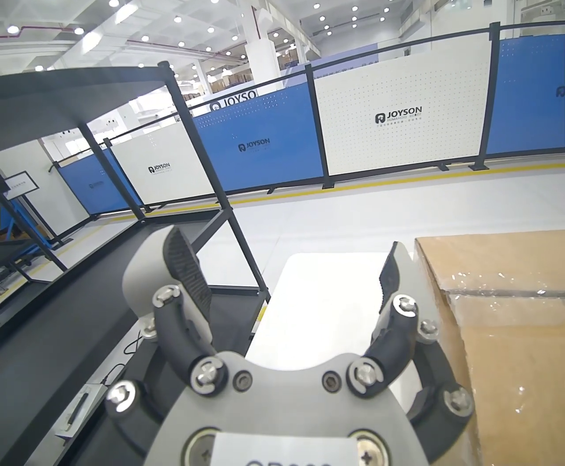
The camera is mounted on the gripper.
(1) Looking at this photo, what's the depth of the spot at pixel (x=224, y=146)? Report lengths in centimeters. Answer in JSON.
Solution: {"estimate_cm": 231.4}
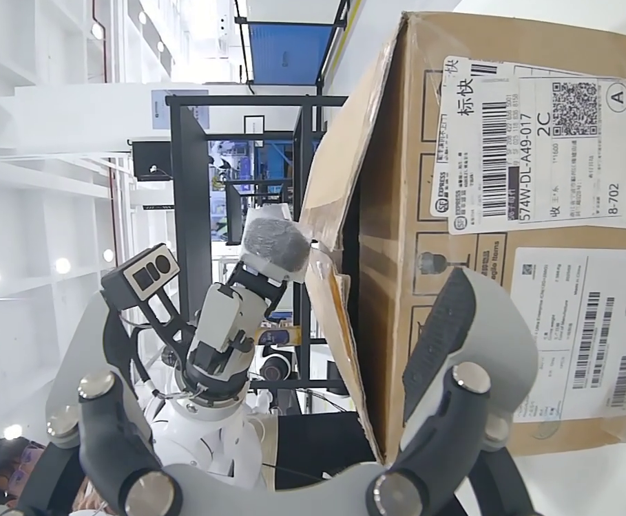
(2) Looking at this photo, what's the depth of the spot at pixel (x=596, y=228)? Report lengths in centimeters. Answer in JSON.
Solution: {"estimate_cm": 17.9}
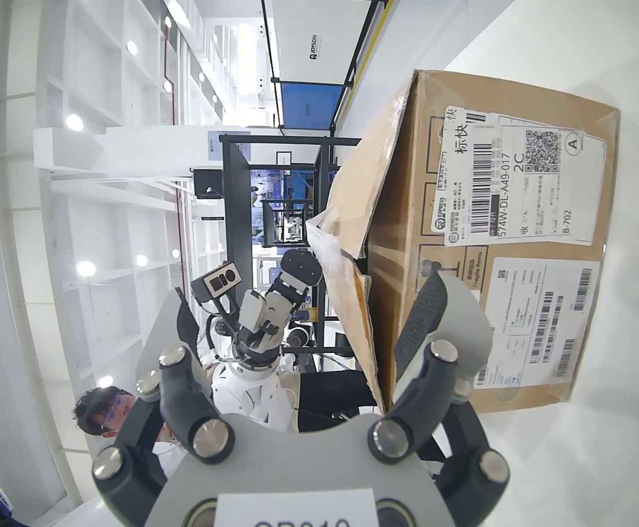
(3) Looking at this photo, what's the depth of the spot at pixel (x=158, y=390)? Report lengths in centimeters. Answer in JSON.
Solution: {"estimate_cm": 7.4}
